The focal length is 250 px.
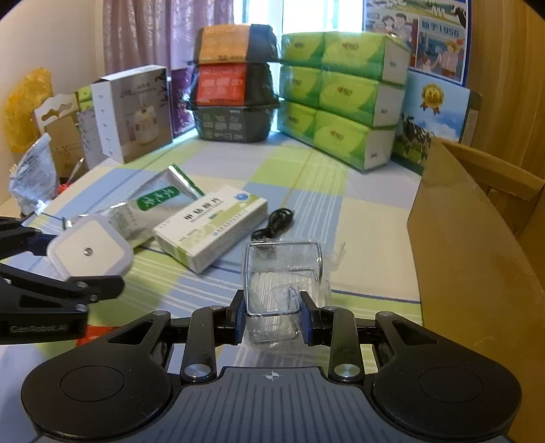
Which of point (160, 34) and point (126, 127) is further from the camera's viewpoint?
point (160, 34)

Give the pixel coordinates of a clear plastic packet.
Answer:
(283, 273)

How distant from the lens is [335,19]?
112.8 centimetres

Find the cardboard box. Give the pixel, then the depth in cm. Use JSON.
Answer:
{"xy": [477, 256], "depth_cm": 12.8}

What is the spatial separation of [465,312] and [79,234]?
0.982 feet

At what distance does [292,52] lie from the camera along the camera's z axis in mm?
440

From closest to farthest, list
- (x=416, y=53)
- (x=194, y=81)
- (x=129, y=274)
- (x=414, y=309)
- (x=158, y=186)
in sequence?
1. (x=414, y=309)
2. (x=129, y=274)
3. (x=158, y=186)
4. (x=416, y=53)
5. (x=194, y=81)

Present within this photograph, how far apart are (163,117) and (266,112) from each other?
0.224m

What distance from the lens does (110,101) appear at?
1.204ft

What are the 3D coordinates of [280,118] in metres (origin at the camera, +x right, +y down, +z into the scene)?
(0.023, -0.278, 0.561)

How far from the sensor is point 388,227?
31.3 centimetres

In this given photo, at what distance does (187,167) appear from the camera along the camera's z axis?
43.2 centimetres

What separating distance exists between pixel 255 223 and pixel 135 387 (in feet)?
0.860

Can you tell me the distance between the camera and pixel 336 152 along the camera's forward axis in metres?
0.457

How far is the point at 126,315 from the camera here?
0.671ft

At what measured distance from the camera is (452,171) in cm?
17.9

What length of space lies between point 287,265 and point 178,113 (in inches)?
20.88

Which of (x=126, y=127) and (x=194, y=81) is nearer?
(x=126, y=127)

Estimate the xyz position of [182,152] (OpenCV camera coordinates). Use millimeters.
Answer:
(-183, -175, 490)
